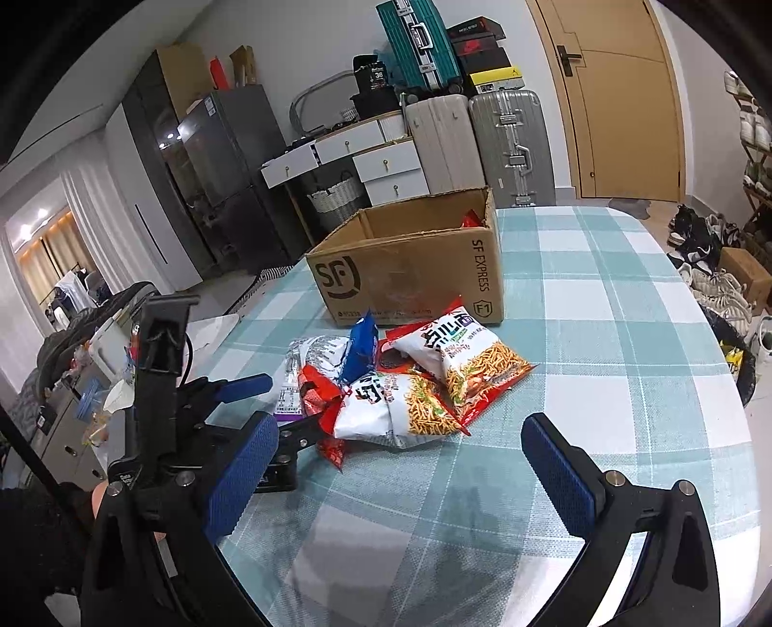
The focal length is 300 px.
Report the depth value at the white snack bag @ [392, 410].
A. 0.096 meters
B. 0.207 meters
B.
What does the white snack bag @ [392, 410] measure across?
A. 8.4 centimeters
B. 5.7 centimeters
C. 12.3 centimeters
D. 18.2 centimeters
B.
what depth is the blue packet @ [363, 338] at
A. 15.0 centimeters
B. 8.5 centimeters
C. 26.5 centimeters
C.
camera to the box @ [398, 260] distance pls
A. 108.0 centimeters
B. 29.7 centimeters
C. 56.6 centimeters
B.
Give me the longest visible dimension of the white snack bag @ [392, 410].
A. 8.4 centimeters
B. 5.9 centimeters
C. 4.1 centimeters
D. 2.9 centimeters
A.
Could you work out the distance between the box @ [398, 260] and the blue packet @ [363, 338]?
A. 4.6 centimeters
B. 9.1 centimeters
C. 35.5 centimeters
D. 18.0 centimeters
B.
